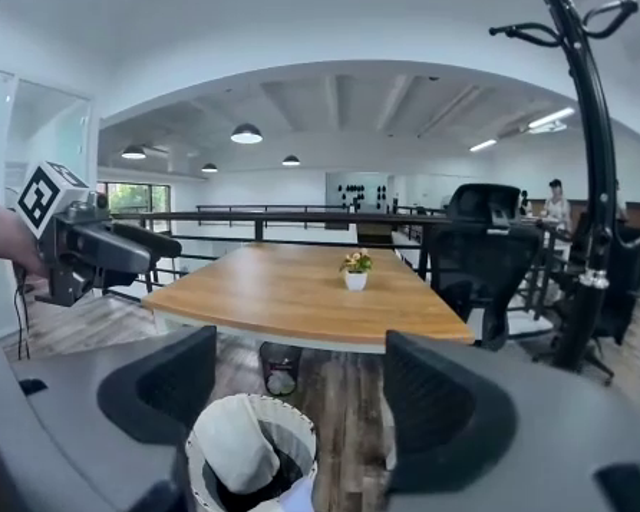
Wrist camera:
Between the small bin at (280, 367) and pixel (349, 260), what's the distance? The 3D distance between the small bin at (280, 367) and pixel (349, 260) comes to 75.8 centimeters.
Depth estimate for pixel (251, 158), please. The camera sees pixel (251, 158) at a depth of 586.8 centimeters.
Tell me the distance from the viewpoint to the small bin at (280, 367). The estimated depth of the small bin at (280, 367) from the camera is 112.4 centimeters.
More than 50 centimeters between the camera and pixel (349, 260)? Answer yes or no. yes
